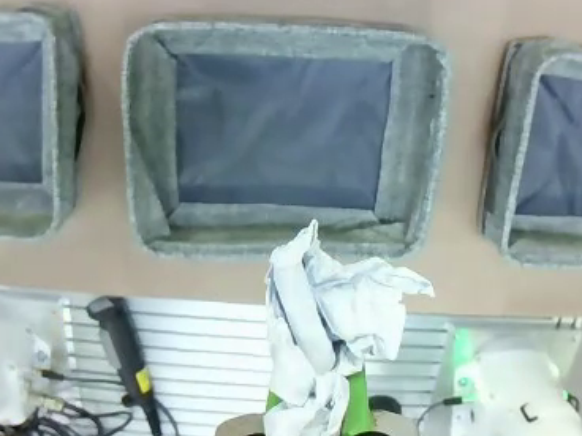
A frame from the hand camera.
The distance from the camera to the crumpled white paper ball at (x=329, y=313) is five inches.
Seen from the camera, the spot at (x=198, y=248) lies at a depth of twenty-two inches.
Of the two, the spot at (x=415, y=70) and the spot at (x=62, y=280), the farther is the spot at (x=62, y=280).
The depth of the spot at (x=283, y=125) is twenty-three inches.
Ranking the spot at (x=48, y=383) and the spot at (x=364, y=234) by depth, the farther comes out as the spot at (x=48, y=383).
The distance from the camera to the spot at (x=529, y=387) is twenty-nine inches.
